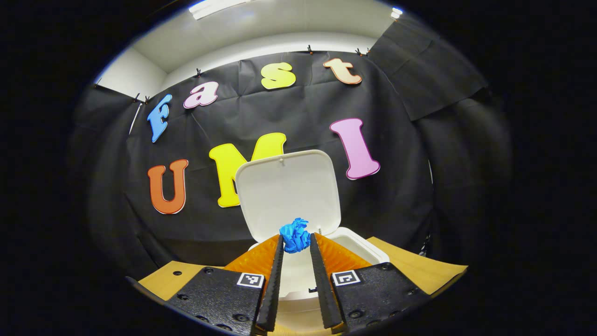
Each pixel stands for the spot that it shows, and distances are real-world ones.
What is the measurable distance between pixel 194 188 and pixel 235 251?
0.339 meters

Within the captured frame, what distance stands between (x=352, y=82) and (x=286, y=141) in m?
0.578

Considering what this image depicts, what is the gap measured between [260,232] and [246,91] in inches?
28.52

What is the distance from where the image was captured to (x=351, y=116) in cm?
64.2

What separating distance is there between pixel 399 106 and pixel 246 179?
894mm

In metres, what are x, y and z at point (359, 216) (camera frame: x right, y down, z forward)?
(0.290, 0.230, 0.603)

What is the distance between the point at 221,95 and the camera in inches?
24.09

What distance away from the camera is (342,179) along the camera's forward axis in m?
0.591

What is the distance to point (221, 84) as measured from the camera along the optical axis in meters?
0.623

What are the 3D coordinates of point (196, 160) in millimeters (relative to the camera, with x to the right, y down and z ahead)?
(-437, -58, 551)

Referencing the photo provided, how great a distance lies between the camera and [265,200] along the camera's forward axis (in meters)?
0.254

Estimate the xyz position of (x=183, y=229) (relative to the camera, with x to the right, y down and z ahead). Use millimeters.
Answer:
(-492, 286, 469)

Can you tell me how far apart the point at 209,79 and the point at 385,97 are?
1.048 meters

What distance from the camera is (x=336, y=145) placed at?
0.613 meters

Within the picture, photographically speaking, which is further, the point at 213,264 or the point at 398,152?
the point at 398,152

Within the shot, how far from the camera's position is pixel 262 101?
630 millimetres

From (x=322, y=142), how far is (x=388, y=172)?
0.356m

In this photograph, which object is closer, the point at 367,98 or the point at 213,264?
the point at 213,264

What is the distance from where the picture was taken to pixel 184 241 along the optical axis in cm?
45.2

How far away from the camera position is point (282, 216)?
0.843 ft
